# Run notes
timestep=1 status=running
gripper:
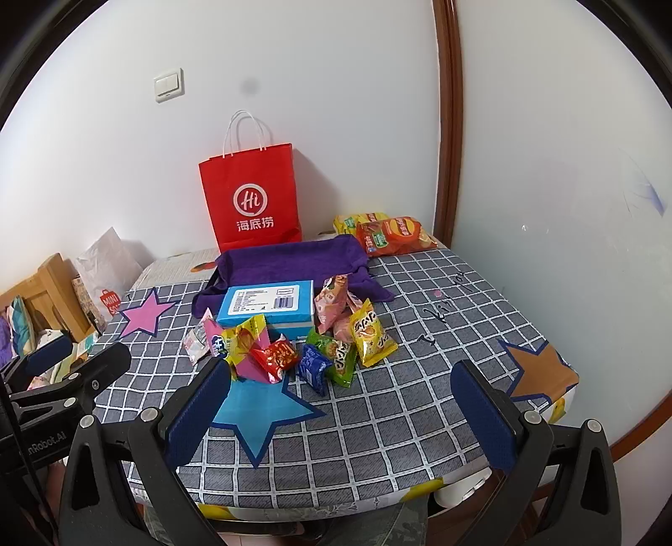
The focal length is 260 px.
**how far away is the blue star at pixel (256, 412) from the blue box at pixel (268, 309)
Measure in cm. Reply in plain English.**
That's roughly 15.7cm.

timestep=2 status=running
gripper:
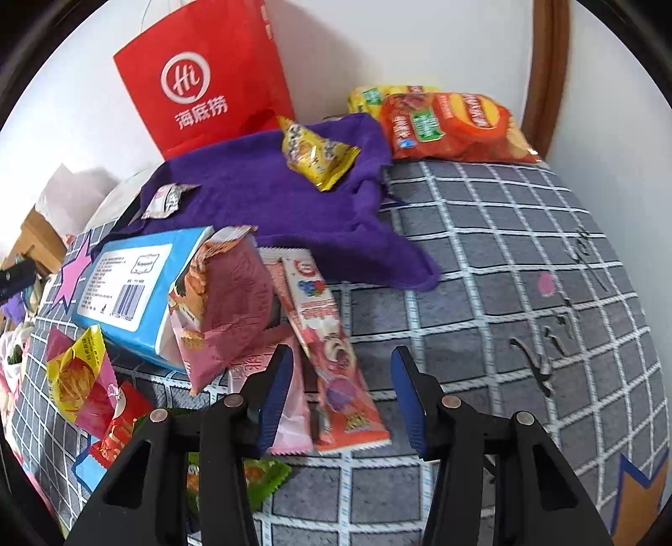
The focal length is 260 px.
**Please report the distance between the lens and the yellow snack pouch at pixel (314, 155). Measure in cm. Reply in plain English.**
Close to 22.6cm.

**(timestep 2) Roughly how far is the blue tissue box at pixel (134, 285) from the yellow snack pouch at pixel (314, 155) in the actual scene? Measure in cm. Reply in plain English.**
19.3cm or so.

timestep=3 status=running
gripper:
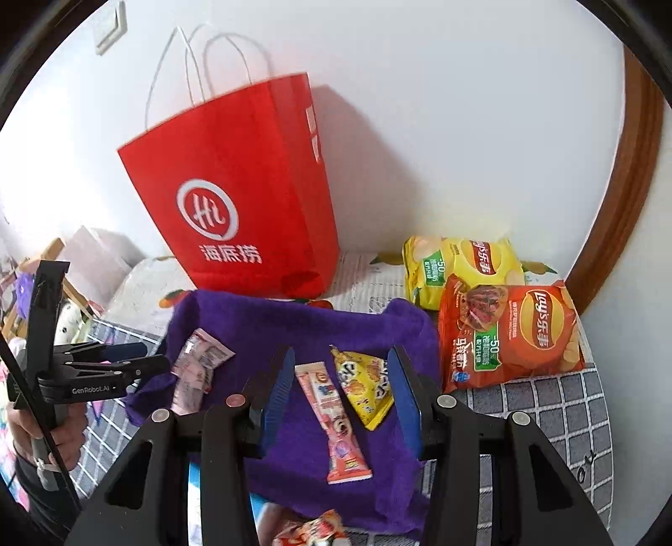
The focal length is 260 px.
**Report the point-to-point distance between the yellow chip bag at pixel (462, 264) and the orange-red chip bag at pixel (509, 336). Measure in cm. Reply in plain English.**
Roughly 10.7cm in a straight line.

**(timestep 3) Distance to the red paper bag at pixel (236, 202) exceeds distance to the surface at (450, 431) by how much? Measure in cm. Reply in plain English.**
The red paper bag at pixel (236, 202) is farther by 17.5cm.

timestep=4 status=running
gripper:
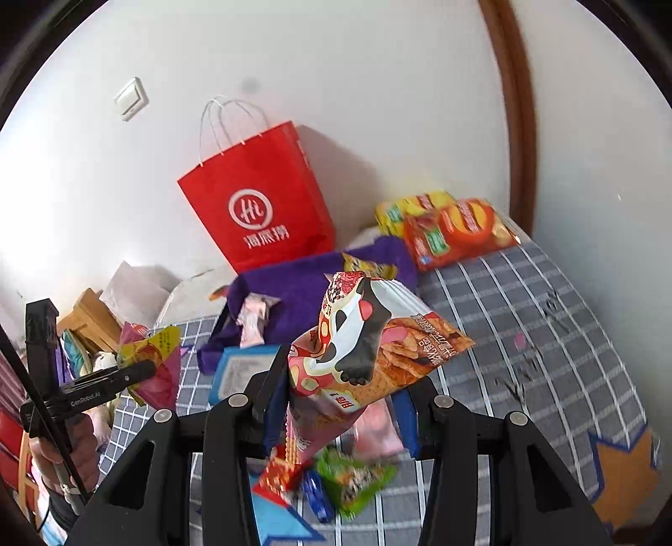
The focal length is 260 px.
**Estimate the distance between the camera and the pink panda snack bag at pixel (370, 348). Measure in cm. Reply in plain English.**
About 7.8cm from the camera.

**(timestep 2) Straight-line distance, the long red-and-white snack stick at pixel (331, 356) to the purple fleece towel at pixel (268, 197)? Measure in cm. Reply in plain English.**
Looks like 18.7cm.

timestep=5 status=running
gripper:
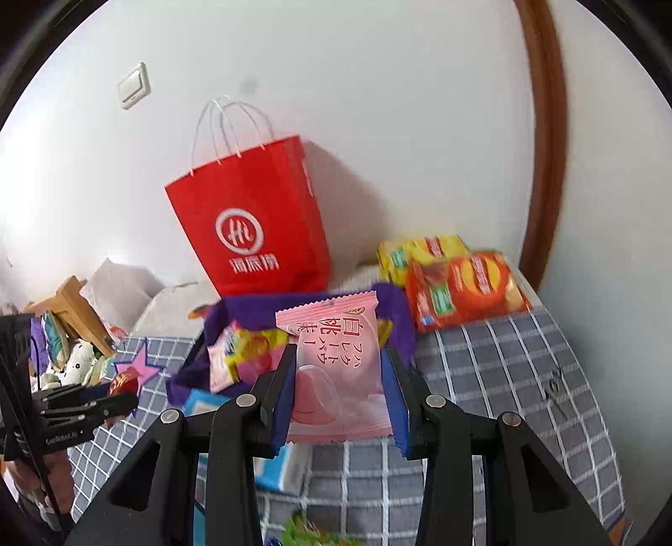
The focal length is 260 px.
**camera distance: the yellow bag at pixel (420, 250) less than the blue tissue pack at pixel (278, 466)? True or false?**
false

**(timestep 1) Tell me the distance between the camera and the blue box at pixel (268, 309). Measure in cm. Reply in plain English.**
I'd say 38.3cm.

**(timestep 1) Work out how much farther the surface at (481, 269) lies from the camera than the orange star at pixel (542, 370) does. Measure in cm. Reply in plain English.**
Estimated 40.5cm.

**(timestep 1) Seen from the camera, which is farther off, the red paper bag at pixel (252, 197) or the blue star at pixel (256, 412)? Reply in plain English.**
The red paper bag is the more distant one.

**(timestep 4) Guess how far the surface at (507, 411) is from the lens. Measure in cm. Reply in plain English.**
Roughly 21.2cm from the viewpoint.

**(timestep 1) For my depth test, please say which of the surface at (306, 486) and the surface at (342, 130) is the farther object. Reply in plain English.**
The surface at (342, 130), it's more distant.

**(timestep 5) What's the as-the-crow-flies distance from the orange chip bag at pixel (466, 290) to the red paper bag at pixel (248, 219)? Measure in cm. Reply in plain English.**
Around 34.5cm.

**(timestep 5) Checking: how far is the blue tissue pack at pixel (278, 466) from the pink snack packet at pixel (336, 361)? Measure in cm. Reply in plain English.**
I'd say 17.1cm.

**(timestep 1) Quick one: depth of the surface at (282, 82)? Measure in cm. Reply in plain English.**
Its depth is about 50.2cm.

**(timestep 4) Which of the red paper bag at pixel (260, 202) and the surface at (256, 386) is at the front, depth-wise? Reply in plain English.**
The surface at (256, 386) is closer to the camera.

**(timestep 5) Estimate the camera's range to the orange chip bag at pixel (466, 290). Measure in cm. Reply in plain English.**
Roughly 34.6cm from the viewpoint.

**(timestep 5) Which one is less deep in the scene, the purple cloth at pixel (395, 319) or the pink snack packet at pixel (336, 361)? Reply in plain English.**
The closer one is the pink snack packet.

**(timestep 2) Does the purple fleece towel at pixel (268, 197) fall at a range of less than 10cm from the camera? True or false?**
false

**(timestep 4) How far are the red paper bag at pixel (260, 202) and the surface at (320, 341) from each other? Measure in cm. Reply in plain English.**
Somewhere around 39.3cm.

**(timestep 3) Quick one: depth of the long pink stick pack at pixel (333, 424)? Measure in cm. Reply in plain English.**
20.5cm from the camera.

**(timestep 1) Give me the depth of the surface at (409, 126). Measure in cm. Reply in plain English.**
Roughly 64.3cm from the viewpoint.

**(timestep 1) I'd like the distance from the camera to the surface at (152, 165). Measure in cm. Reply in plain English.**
I'd say 53.4cm.

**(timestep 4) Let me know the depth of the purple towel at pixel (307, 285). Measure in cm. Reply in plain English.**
Roughly 46.6cm.

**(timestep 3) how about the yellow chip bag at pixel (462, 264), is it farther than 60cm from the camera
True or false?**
false

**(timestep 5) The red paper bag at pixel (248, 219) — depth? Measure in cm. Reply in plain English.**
Maybe 37.1cm.

